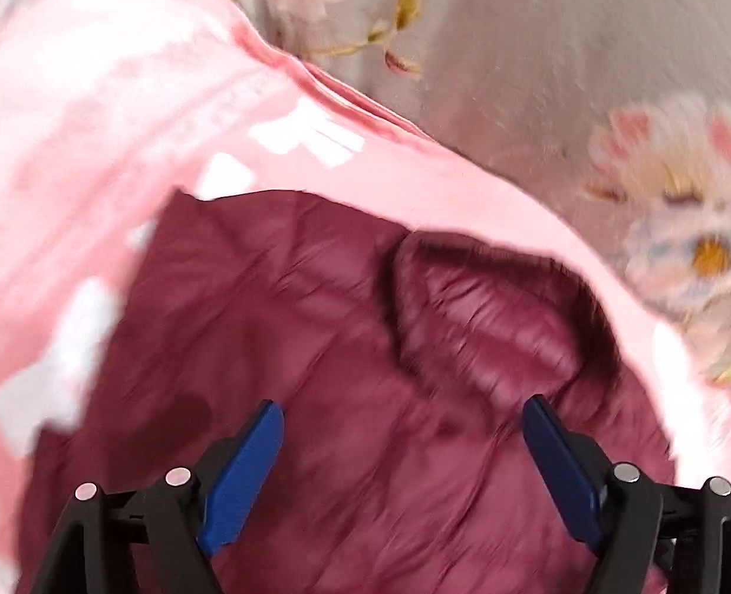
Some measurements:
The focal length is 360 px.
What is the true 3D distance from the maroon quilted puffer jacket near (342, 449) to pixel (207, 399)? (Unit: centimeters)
7.8 centimeters.
